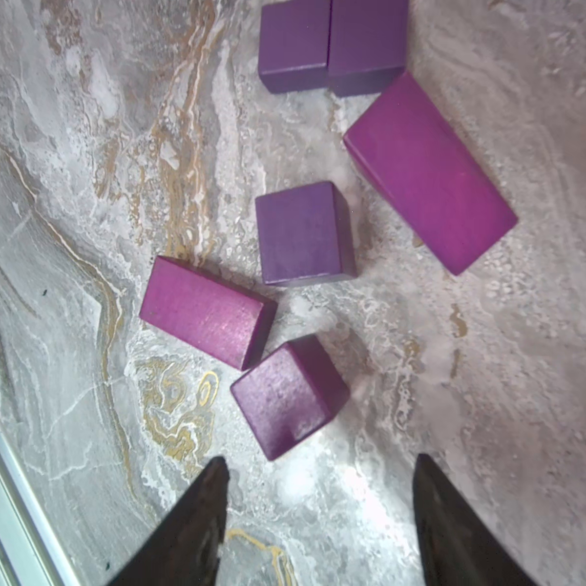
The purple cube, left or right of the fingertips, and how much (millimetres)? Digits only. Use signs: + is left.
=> 10
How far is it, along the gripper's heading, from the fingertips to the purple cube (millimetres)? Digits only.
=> 24
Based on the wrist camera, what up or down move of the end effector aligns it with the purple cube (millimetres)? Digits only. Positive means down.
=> -6
